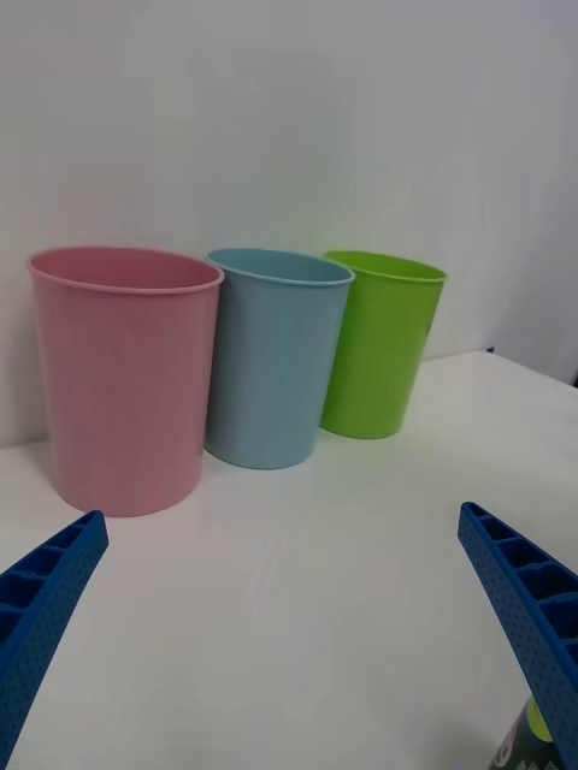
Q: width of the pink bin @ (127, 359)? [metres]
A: Maybe 0.142 metres.
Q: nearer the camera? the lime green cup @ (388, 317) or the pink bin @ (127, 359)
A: It looks like the pink bin is nearer.
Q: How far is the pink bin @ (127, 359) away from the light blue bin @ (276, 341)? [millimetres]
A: The distance is about 155 millimetres.
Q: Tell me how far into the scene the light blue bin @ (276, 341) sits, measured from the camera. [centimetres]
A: 47.7 centimetres or so.
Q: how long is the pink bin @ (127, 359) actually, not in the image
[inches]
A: Around 10.4 inches, longest side.
